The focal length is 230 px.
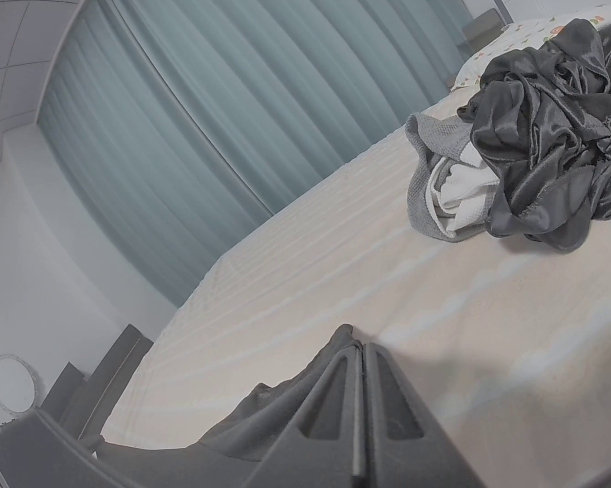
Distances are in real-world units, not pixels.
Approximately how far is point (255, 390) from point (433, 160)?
32.2 cm

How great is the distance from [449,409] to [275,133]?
1455mm

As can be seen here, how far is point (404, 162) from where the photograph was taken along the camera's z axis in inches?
19.43

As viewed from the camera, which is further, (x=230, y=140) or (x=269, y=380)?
(x=230, y=140)

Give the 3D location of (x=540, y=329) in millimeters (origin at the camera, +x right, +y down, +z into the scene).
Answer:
(140, 57, 95)

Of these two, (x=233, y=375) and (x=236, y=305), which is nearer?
(x=233, y=375)

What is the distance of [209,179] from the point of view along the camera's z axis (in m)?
1.557

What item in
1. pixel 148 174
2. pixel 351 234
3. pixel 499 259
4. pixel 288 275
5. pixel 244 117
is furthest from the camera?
pixel 148 174

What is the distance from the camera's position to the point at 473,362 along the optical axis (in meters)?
0.117

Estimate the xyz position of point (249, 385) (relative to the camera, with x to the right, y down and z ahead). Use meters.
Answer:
(-0.075, 0.175, 0.273)

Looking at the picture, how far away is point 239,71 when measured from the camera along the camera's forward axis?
1168mm

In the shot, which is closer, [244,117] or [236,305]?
[236,305]

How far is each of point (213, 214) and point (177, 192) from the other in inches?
12.69

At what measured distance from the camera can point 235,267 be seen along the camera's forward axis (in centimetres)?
88.6

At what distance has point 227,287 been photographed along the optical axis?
749 millimetres

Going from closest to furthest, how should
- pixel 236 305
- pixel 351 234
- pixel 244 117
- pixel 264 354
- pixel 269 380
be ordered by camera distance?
pixel 269 380, pixel 264 354, pixel 351 234, pixel 236 305, pixel 244 117

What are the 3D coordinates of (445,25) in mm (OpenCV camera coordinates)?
(718, -1240, 827)

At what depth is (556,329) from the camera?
0.281ft

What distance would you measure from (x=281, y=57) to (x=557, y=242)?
4.799ft

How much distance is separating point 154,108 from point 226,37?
26.80 inches

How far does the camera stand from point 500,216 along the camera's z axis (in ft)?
0.391

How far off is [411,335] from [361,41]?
4.649 ft

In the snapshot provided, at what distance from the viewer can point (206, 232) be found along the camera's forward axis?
5.894 ft
